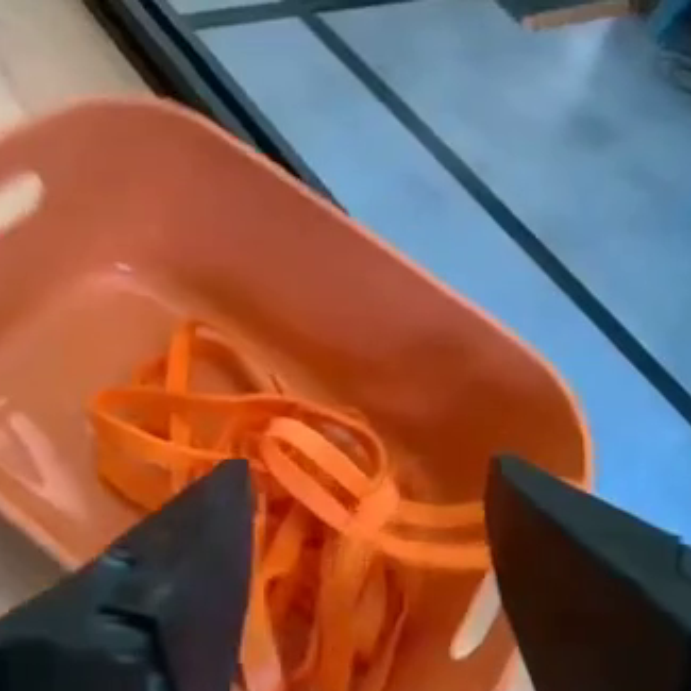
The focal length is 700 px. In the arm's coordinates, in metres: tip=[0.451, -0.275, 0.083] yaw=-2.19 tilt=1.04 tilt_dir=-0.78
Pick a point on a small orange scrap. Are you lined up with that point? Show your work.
Small orange scrap: pixel (351, 543)
Where the gripper would land, going straight down: (271, 624)
Error right in the picture ≈ 0.014 m
Error up in the picture ≈ 0.015 m
Picture right, in the arm's axes = (cos(yaw), sin(yaw)) = (cos(-2.19), sin(-2.19)) = (-0.580, -0.814)
Picture up, in the arm's axes = (-sin(yaw), cos(yaw)) = (0.814, -0.580)
Move = error right × picture right + error up × picture up = 0.014 × (-0.580, -0.814) + 0.015 × (0.814, -0.580) = (0.004, -0.020) m
New position = tip + move = (0.451, -0.275) + (0.004, -0.020) = (0.455, -0.295) m
Length of the move = √(0.004² + (-0.020)²) = 0.02040 m
Lined up (within 0.02 m)? 0.02040 ≥ 0.02, so no
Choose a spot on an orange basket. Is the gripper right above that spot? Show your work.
Orange basket: pixel (158, 232)
Where the gripper would land, going straight down: (271, 624)
Error right in the picture ≈ -0.040 m
Error up in the picture ≈ 0.104 m
Picture right, in the arm's axes = (cos(yaw), sin(yaw)) = (cos(-2.19), sin(-2.19)) = (-0.580, -0.814)
Picture up, in the arm's axes = (-sin(yaw), cos(yaw)) = (0.814, -0.580)
Move = error right × picture right + error up × picture up = -0.040 × (-0.580, -0.814) + 0.104 × (0.814, -0.580) = (0.108, -0.028) m
New position = tip + move = (0.451, -0.275) + (0.108, -0.028) = (0.559, -0.303) m
Length of the move = √(0.108² + (-0.028)²) = 0.112 m
Lined up (within 0.02 m)? 0.112 ≥ 0.02, so no
